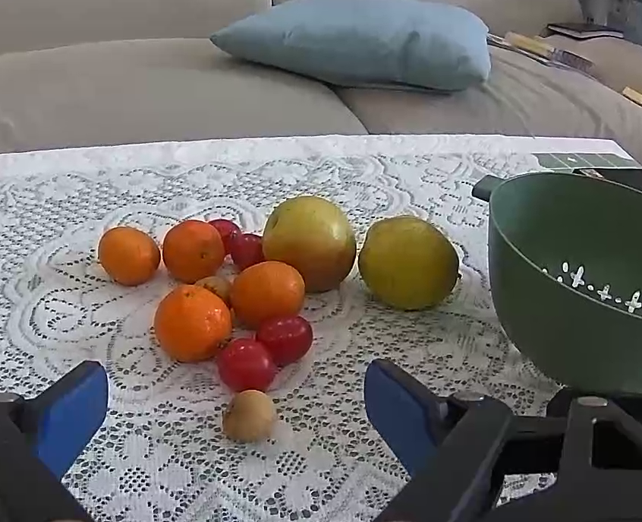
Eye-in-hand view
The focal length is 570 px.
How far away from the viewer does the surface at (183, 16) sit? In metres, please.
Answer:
1.204 meters.
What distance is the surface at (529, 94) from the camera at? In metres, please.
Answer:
I'd estimate 0.934 meters.
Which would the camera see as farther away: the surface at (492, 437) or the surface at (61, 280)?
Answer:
That's the surface at (61, 280).
